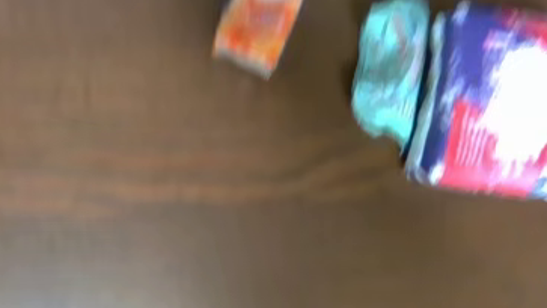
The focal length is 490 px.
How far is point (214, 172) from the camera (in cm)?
39.6
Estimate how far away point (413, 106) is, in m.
0.389
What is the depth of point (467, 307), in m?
0.419
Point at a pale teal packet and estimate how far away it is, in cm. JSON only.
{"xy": [388, 76], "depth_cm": 37.8}
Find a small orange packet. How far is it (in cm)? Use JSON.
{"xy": [261, 12], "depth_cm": 37.5}
